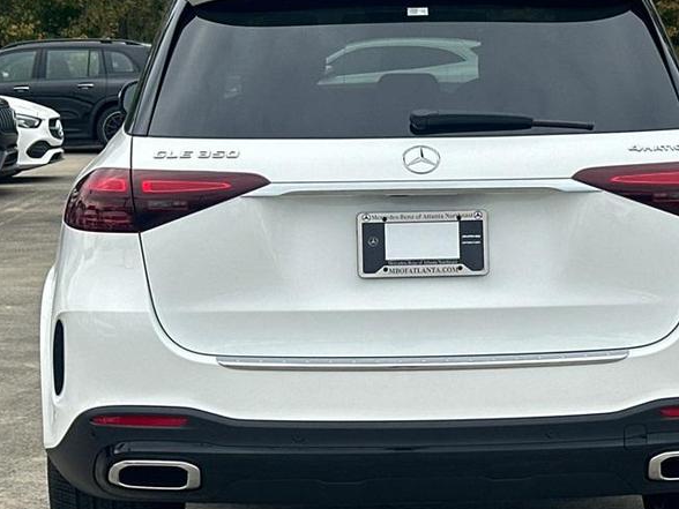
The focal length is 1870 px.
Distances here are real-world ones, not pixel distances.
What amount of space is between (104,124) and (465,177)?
74.1 feet

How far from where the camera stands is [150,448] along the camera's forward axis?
448cm

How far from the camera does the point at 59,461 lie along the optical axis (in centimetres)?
471

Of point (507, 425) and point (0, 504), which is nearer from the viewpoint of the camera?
point (507, 425)

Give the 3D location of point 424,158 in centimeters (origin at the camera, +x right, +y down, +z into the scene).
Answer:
(20, -23, 445)

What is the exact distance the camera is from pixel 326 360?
4377 mm

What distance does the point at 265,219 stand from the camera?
447 cm

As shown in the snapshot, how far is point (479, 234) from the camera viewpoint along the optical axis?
443 cm

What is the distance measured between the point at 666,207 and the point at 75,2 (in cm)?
5175

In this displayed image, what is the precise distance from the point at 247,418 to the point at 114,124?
19804 millimetres

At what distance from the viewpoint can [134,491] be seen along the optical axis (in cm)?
461

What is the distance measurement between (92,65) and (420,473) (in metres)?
23.3

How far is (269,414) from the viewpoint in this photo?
439 centimetres

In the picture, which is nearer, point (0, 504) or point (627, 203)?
point (627, 203)

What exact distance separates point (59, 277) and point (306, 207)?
2.36 feet

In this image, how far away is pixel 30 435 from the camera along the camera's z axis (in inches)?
280

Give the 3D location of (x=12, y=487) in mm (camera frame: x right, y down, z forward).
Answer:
(-1094, 780, 6274)

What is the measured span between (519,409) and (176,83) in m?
1.19

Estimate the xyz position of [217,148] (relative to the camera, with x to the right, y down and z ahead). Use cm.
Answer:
(-29, -26, 451)

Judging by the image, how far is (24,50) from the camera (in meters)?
27.2

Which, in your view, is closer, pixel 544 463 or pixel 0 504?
pixel 544 463
